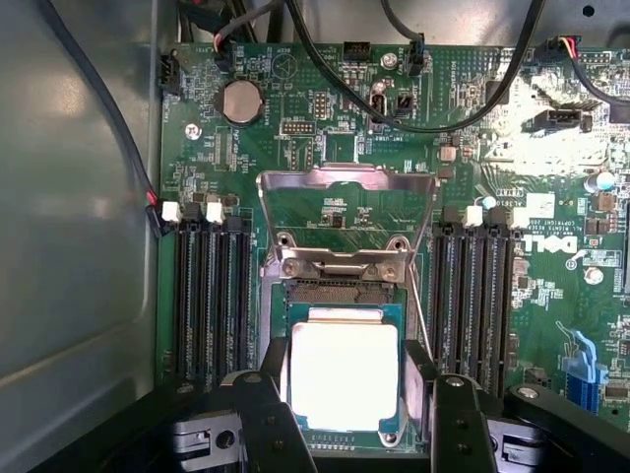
[request] the depth at point (108, 392)?
A: 0.161 m
B: 0.074 m
[reply] A: 0.161 m
[request] Distance from camera: which is greater, the cpu @ (342, 375) or the dark socket @ (340, 291)?
A: the dark socket
B: the cpu
[reply] A: the dark socket
[request] What's the range from the camera to the green motherboard @ (492, 117)?
A: 0.083 m
B: 0.183 m
C: 0.123 m
D: 0.273 m
[reply] B: 0.183 m
[request] I want to know how far the cpu @ (342, 375) is from the green motherboard @ (492, 117).
A: 0.138 m
B: 0.032 m
C: 0.015 m
D: 0.066 m
[reply] A: 0.138 m
[request] Estimate the extra distance from the camera to point (436, 250) compared with point (137, 453).
A: 0.012 m
B: 0.050 m
C: 0.025 m
D: 0.103 m
[reply] D: 0.103 m
[request] How far off is point (546, 115) from whoever took this picture?
A: 0.171 m
B: 0.354 m
C: 0.246 m
[reply] A: 0.171 m
[request] Quick check: how far is point (108, 392) from the dark socket @ (340, 291)?
A: 0.254 m
B: 0.109 m
C: 0.166 m
D: 0.071 m
[reply] B: 0.109 m
